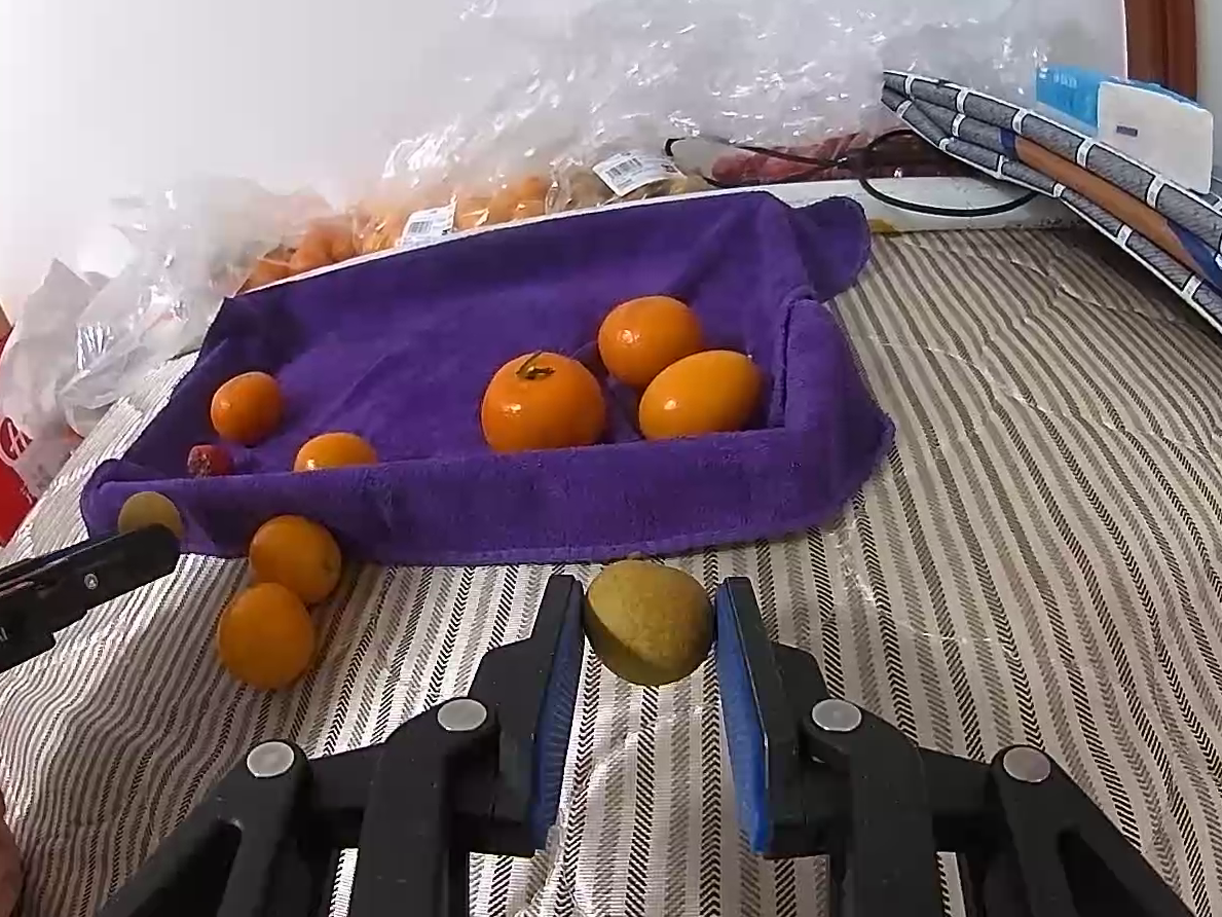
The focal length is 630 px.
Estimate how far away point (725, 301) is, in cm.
28.0
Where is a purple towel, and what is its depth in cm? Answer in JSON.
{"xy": [381, 350], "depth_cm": 33.2}
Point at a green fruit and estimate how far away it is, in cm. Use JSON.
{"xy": [644, 609], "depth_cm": 10.8}
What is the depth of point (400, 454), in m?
0.249
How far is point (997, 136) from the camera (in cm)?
27.7
